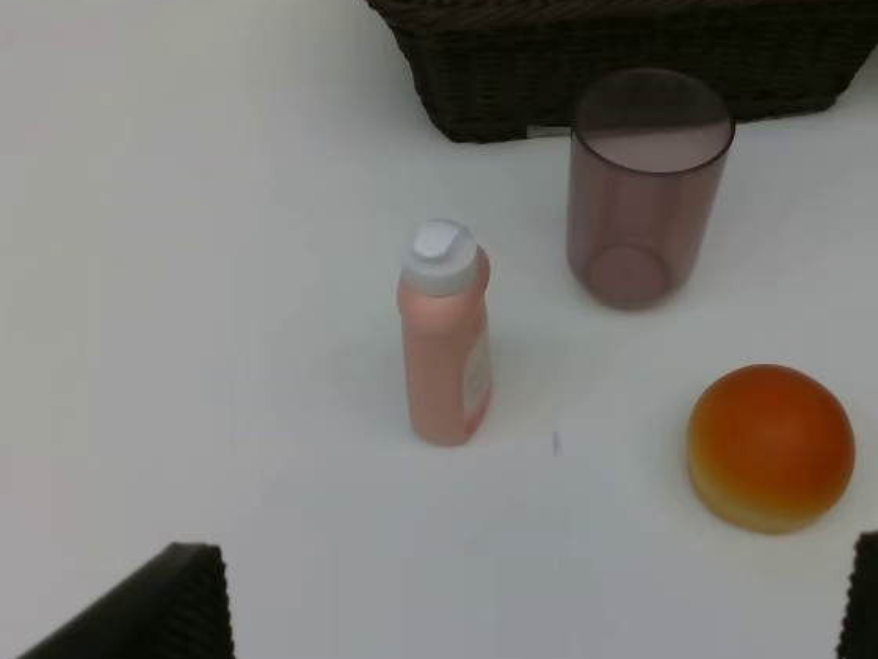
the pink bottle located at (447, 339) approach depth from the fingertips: 22.2cm
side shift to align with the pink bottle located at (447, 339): Left: 2.5cm
